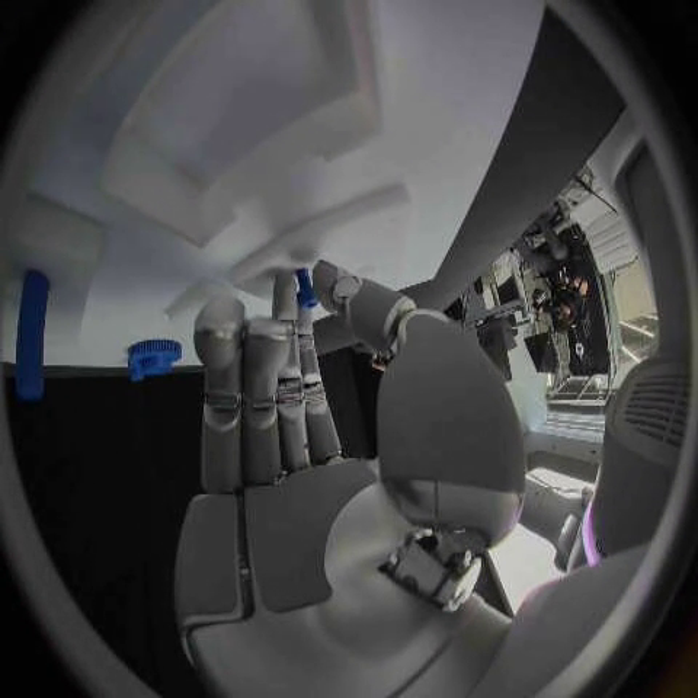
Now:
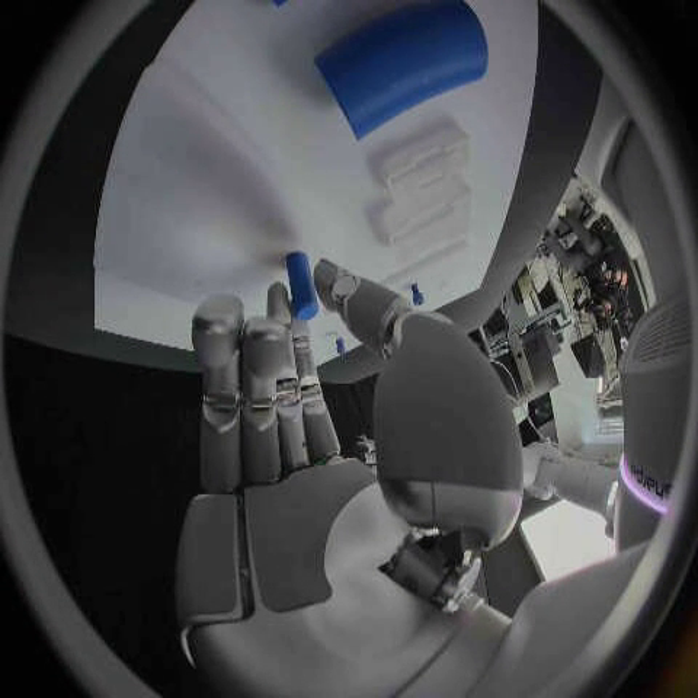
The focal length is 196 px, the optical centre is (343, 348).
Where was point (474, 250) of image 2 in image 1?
[425, 216]
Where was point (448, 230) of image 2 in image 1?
[351, 150]
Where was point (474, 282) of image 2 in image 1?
[426, 270]
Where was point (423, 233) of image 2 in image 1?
[276, 155]
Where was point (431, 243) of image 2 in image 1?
[311, 184]
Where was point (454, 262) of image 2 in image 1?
[383, 232]
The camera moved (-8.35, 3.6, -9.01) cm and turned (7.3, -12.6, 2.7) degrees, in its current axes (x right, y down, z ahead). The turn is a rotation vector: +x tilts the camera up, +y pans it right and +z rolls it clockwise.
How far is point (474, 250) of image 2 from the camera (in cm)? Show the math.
In image 1: (425, 216)
Lens distortion: too large to triangulate
Depth by eye ≈ 19.3 cm
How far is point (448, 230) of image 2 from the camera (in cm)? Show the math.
In image 1: (351, 150)
Lens distortion: too large to triangulate
Depth by eye ≈ 15.5 cm
